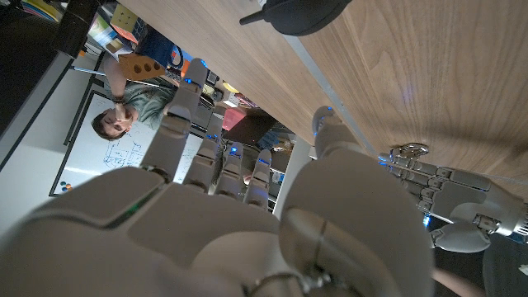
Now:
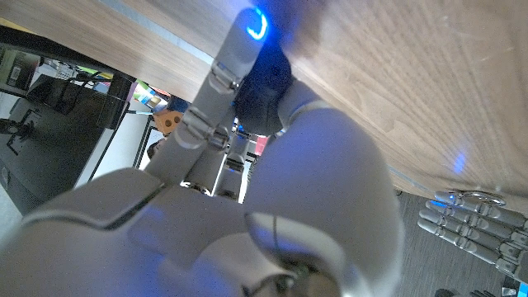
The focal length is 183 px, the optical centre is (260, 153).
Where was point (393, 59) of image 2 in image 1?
out of view
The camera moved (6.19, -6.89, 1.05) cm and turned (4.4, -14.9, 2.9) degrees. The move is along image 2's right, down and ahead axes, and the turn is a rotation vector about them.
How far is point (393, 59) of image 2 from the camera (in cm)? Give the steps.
Same point in image 1: out of view, so can't triangulate
Estimated depth ≈ 9.2 cm
